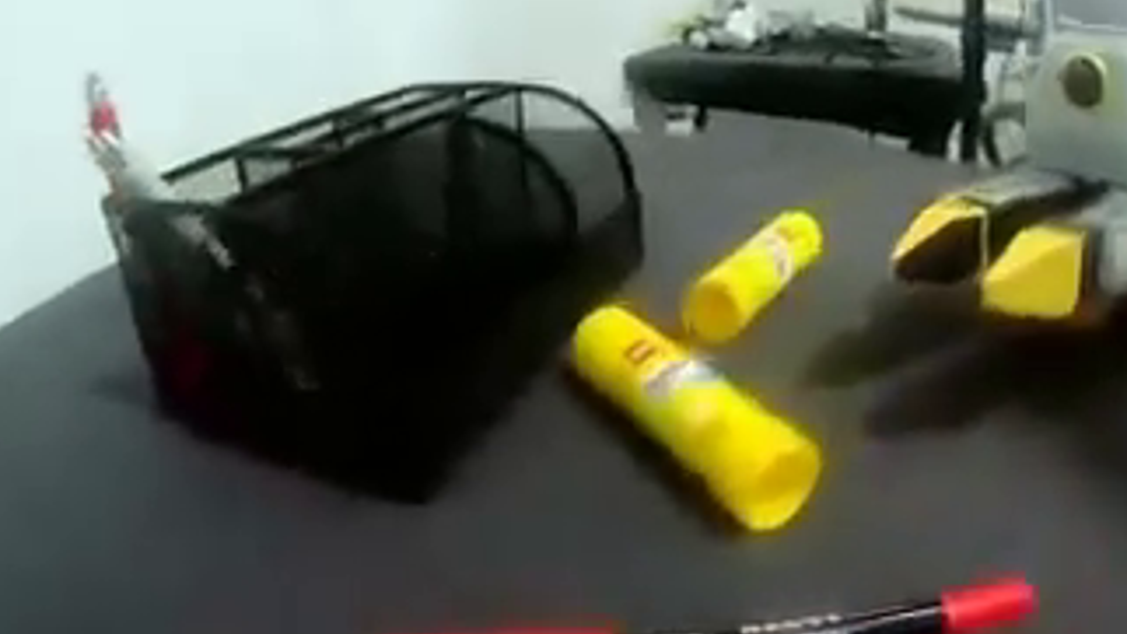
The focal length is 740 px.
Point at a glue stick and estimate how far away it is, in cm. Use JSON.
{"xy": [740, 450], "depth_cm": 21.0}
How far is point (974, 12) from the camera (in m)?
0.817
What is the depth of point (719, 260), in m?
0.400
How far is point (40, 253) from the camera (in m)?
0.475
